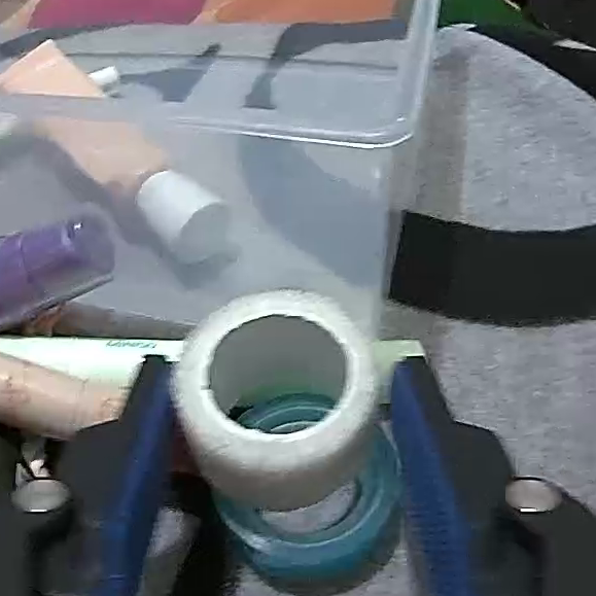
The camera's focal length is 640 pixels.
Side to side, the width of the white tape roll located at 259,346 is about 36 millimeters.
In this image, the depth of the white tape roll located at 259,346 is roughly 123 millimeters.
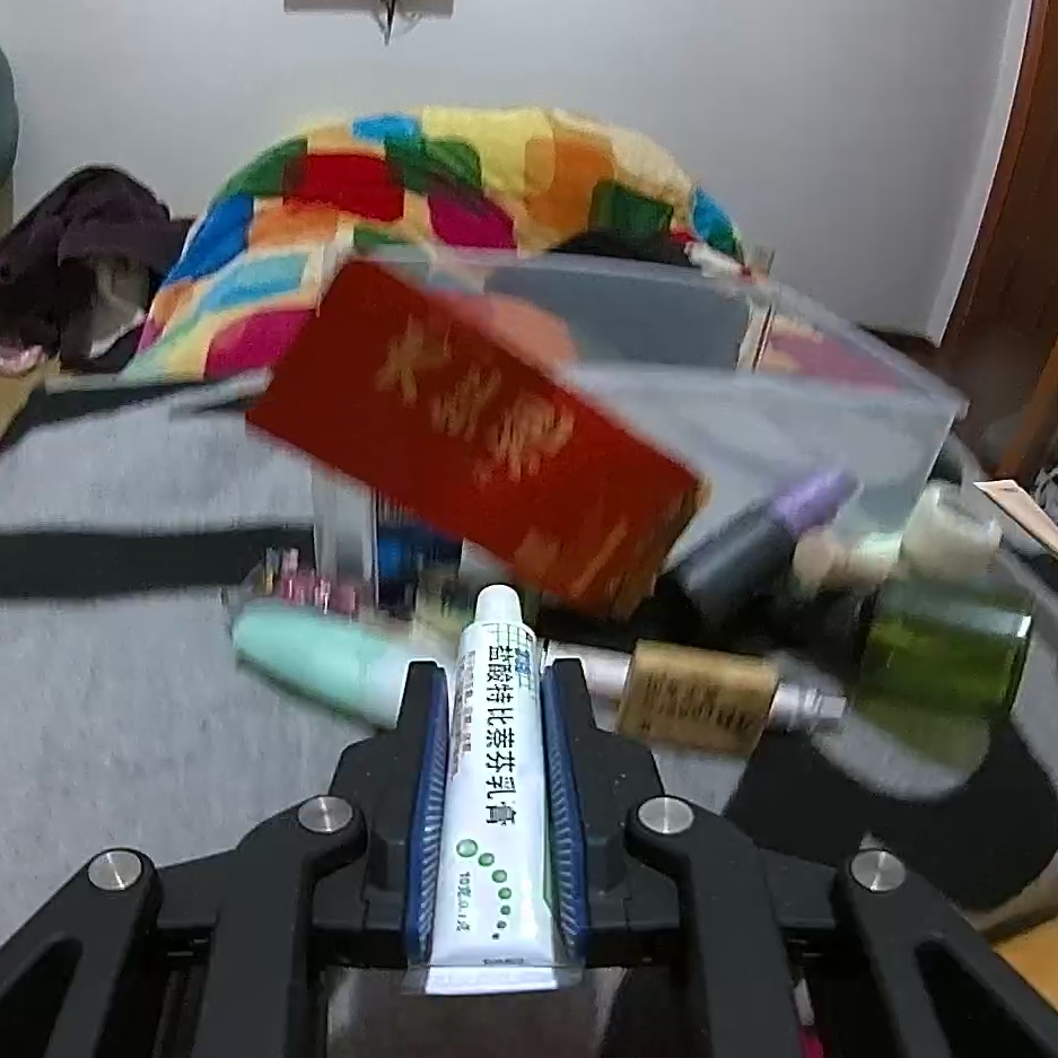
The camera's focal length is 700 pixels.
Side to side, the width of the red card located at 387,387 is about 51 millimeters.
In this image, the depth of the red card located at 387,387 is roughly 171 millimeters.
